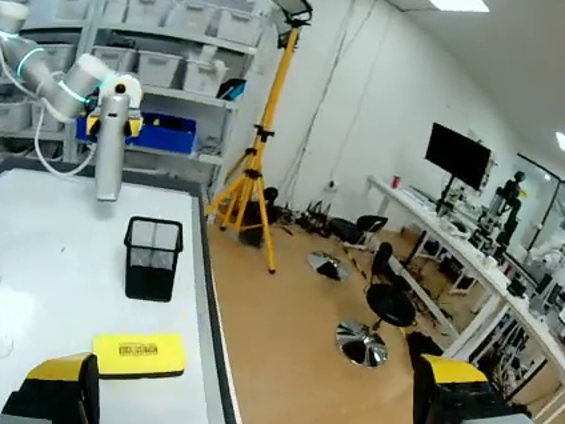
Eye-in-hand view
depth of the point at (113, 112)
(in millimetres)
368 millimetres
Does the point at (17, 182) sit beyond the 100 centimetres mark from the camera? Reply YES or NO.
NO
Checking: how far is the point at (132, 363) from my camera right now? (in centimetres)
23.9 centimetres
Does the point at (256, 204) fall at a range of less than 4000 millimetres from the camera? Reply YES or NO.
YES
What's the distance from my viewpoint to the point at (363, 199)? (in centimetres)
321.5 centimetres
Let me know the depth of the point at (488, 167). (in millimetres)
1720 millimetres
